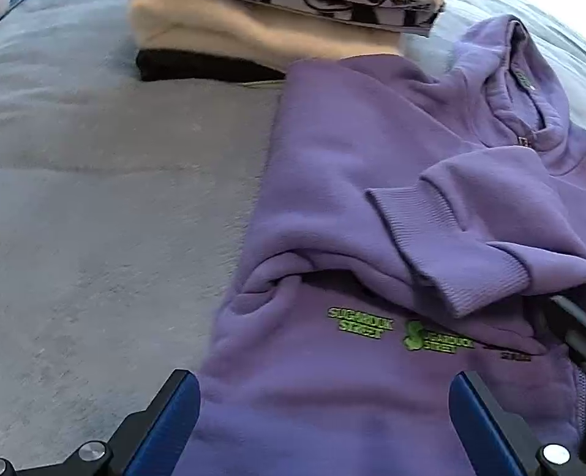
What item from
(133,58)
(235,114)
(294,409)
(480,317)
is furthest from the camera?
(133,58)

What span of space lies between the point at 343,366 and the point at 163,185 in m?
0.161

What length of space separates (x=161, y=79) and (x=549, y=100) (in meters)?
0.457

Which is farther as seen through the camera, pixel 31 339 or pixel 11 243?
pixel 11 243

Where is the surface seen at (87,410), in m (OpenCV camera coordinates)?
(-0.099, 0.078, 0.146)

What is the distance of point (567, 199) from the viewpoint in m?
0.284

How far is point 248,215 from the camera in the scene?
23.2 cm

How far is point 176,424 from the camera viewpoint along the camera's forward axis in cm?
9.2

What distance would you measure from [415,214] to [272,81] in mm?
207

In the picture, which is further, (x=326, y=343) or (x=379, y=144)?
(x=379, y=144)

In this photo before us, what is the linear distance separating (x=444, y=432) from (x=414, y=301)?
0.223ft

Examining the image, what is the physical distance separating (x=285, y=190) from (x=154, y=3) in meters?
0.220

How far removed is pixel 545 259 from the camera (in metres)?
0.160

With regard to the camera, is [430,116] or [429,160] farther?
[430,116]

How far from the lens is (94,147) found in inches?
9.99

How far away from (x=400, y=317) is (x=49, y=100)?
0.351 meters

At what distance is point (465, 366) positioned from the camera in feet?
0.586

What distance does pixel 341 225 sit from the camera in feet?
0.624

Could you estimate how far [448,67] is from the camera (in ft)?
1.331

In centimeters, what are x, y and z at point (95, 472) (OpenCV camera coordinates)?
(-4.4, 4.8, 6.1)

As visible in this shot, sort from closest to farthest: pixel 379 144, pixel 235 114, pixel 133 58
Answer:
pixel 379 144 < pixel 235 114 < pixel 133 58

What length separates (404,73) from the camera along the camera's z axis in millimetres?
284

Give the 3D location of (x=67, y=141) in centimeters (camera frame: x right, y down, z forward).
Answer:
(-17.9, -8.0, 25.6)
